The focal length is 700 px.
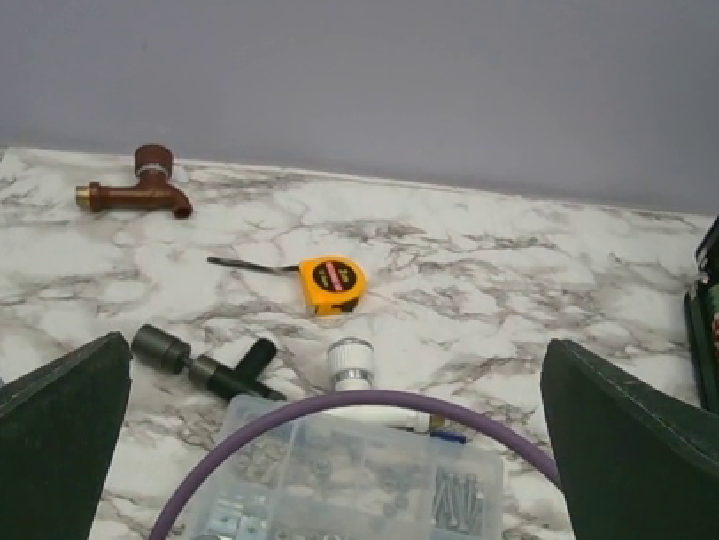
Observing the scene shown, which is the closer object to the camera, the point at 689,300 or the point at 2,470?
the point at 2,470

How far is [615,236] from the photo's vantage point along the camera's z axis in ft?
2.511

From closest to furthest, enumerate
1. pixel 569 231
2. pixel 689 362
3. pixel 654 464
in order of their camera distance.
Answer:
pixel 654 464 → pixel 689 362 → pixel 569 231

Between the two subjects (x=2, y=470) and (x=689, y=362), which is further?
(x=689, y=362)

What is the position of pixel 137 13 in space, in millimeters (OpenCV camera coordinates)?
(-204, -236, 634)

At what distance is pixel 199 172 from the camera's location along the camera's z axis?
29.02 inches

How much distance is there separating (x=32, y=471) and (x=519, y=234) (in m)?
0.677

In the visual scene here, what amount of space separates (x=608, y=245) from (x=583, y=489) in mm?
675

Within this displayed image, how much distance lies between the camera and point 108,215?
0.671 m

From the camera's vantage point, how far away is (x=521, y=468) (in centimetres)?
54.2

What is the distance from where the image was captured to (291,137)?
736 mm

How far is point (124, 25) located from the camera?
643 millimetres

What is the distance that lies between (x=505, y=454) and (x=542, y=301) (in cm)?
18.1

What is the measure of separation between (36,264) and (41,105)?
188mm

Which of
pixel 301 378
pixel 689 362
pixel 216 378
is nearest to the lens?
pixel 216 378

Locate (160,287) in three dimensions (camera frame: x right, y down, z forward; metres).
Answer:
(-0.177, 0.016, 0.617)

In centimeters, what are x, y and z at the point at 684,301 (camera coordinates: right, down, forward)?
(32.8, 3.2, 69.5)

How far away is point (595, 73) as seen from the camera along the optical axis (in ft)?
2.250

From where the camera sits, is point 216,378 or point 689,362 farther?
point 689,362

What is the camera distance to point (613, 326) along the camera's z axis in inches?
26.23

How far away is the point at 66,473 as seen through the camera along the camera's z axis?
0.393 ft

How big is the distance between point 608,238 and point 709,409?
0.767 feet

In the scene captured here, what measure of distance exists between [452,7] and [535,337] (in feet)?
1.027
